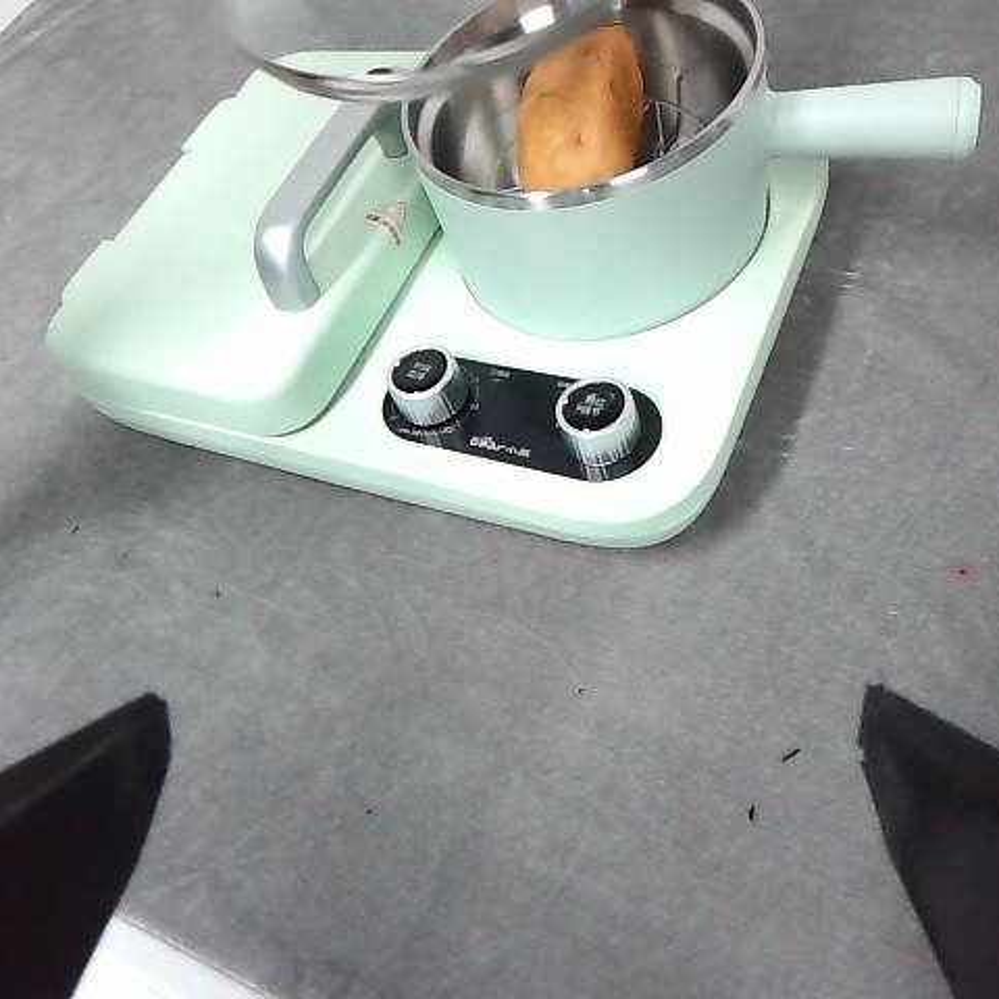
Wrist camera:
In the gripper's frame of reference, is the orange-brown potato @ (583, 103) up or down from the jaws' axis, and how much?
Up by 8.3 cm
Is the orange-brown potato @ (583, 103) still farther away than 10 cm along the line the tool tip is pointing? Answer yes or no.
Yes
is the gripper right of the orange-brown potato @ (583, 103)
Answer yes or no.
No
